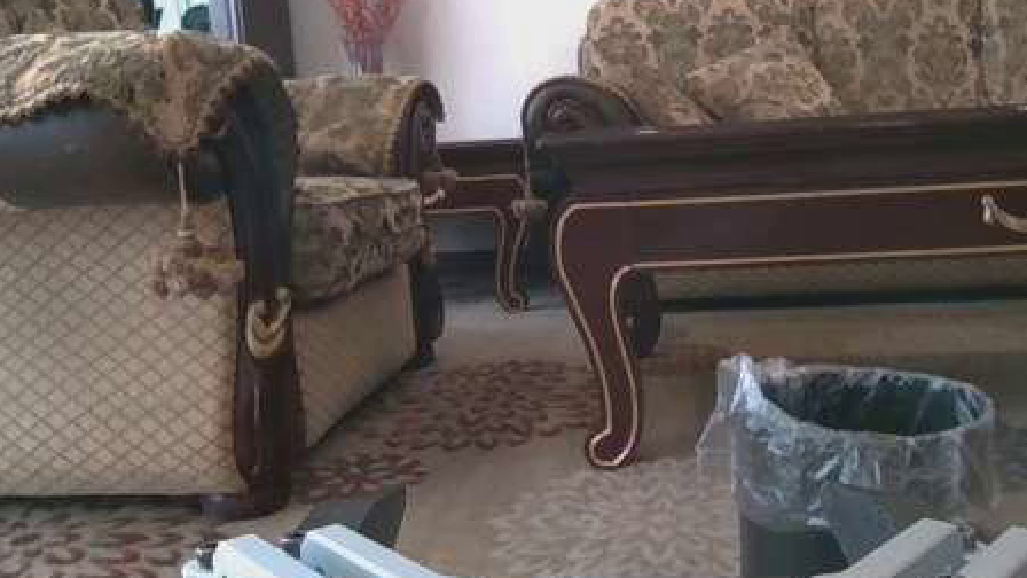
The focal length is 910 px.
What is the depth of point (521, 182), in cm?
258.2
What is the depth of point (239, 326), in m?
1.231
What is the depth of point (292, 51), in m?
3.377
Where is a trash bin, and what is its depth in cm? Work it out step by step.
Position in the image: (844, 455)
Endpoints: (727, 465), (993, 465)
Size in pixels = 993 - 727 = 266 px
Actual size ≈ 21.5 cm
Depth = focal length · actual size / size in pixels = 910 · 21.5 / 266 = 73.6 cm
